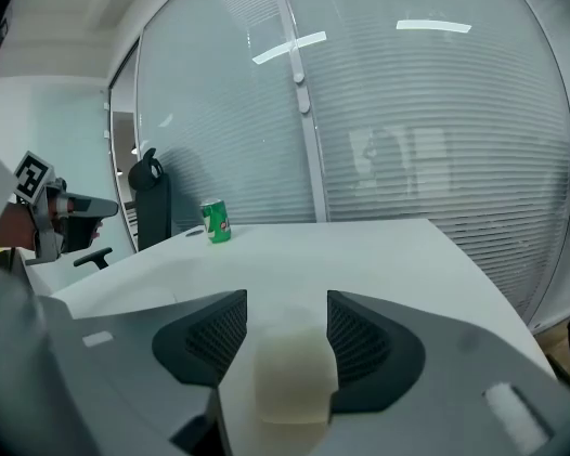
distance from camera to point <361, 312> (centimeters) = 6
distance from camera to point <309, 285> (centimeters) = 21
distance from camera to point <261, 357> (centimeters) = 13
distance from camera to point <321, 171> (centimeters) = 44
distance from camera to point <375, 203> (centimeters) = 42
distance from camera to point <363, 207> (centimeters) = 44
